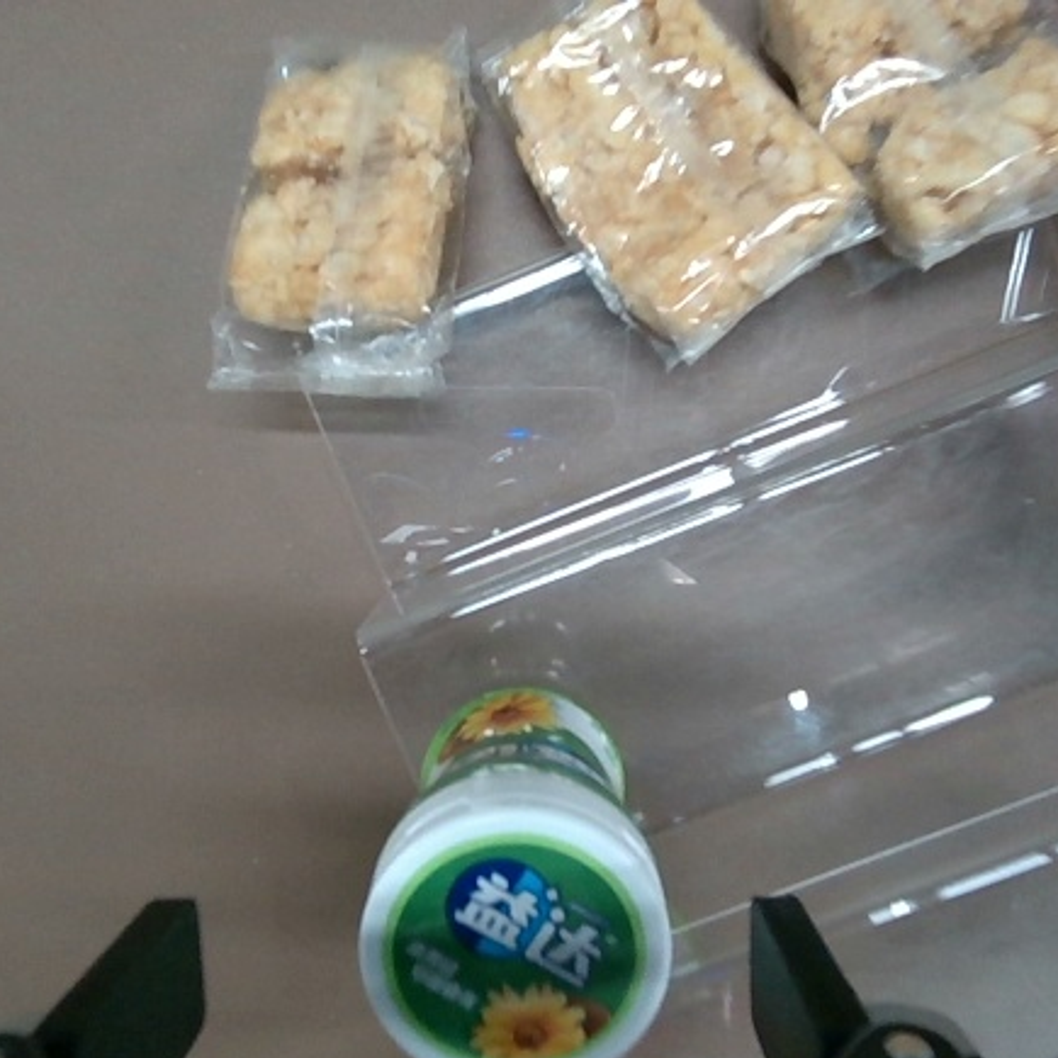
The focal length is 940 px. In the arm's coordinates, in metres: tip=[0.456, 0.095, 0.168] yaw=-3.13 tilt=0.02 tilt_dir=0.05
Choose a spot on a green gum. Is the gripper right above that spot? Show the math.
Green gum: pixel (516, 935)
Where the gripper would land: (486, 899)
Error right in the picture ≈ 0.005 m
Error up in the picture ≈ -0.007 m
Picture right, in the arm's axes = (cos(yaw), sin(yaw)) = (cos(-3.13), sin(-3.13)) = (-1.000, -0.012)
Picture up, in the arm's axes = (-sin(yaw), cos(yaw)) = (0.012, -1.000)
Move = error right × picture right + error up × picture up = 0.005 × (-1.000, -0.012) + (-0.007) × (0.012, -1.000) = (-0.005, 0.007) m
Goal = tip + move = (0.456, 0.095) + (-0.005, 0.007) = (0.451, 0.102) m
Length of the move = √((-0.005)² + 0.007²) = 0.009 m
Lined up (within 0.02 m)? 0.009 < 0.02, so yes
